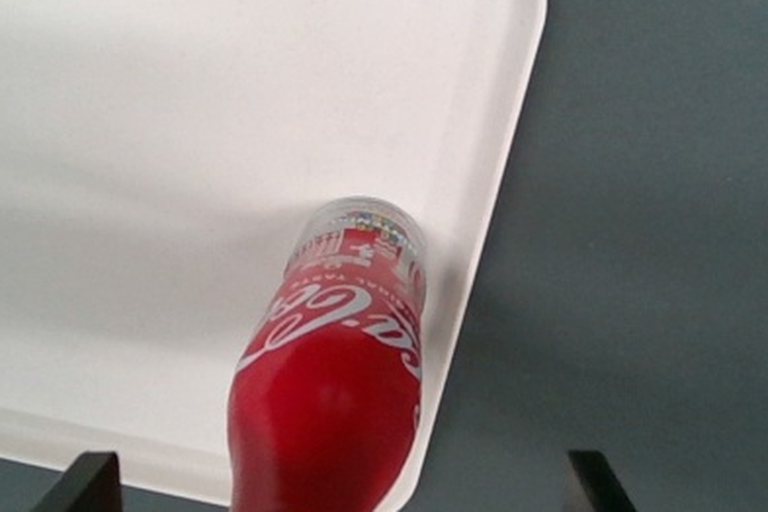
> how far sideways is the pinkish-beige tray near column 42, row 32 from the tool tip
Use metres.
The TCP must translate sideways to align with the pinkish-beige tray near column 42, row 32, by 0.120 m left.
> how far sideways is the coke bottle near column 333, row 384 from the tool tip
Use metres.
The TCP must translate sideways to align with the coke bottle near column 333, row 384, by 0.002 m left.
> What's the along-axis gap between the gripper tips and the pinkish-beige tray near column 42, row 32 (metres)?
The along-axis distance from the fingertips to the pinkish-beige tray near column 42, row 32 works out to 0.143 m.
